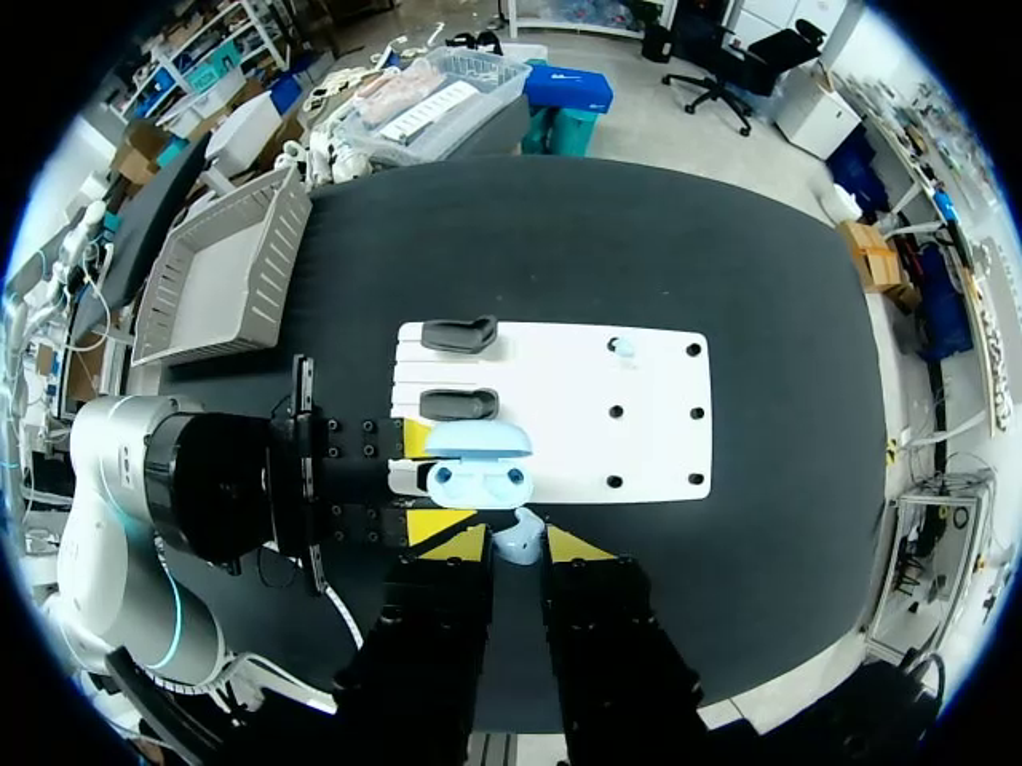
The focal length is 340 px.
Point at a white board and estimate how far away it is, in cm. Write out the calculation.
Position in the image: (559, 379)
Opposite edges: (549, 502), (555, 325)
Span in pixels = sqrt((555 - 549)^2 + (502 - 325)^2) = 177 px
Actual span ≈ 15.7 cm
Distance = focal length * actual span / span in pixels = 340 * 15.7 / 177 = 30.2 cm
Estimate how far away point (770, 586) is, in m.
0.264
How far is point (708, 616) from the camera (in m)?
0.265
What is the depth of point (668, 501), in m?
0.282
